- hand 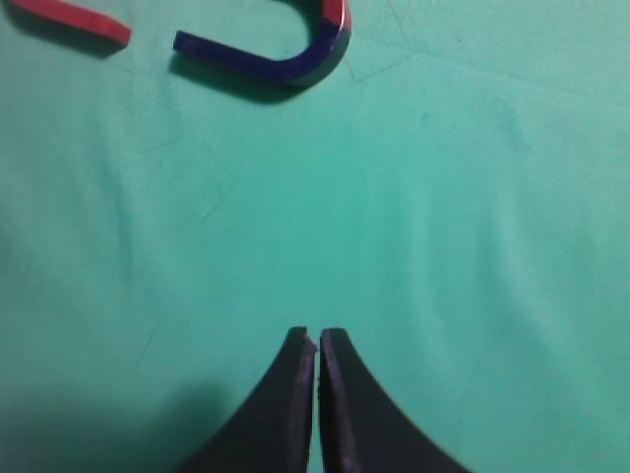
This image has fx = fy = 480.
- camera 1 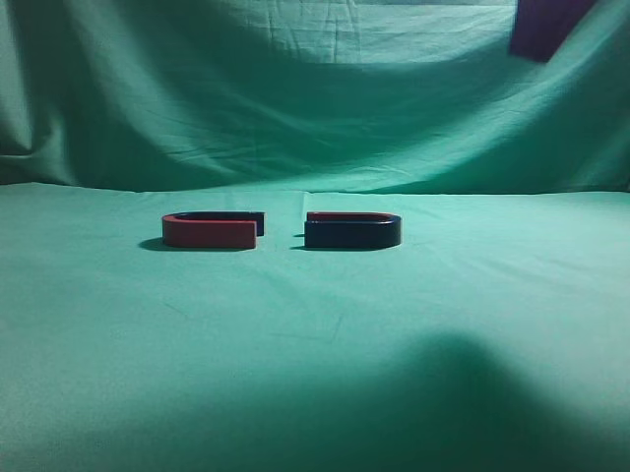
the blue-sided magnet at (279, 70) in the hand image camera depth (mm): 254
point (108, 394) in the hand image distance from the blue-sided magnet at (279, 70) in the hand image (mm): 212
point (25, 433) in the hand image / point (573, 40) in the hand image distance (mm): 383
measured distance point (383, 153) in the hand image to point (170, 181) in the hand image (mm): 124
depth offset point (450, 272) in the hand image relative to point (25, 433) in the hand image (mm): -44
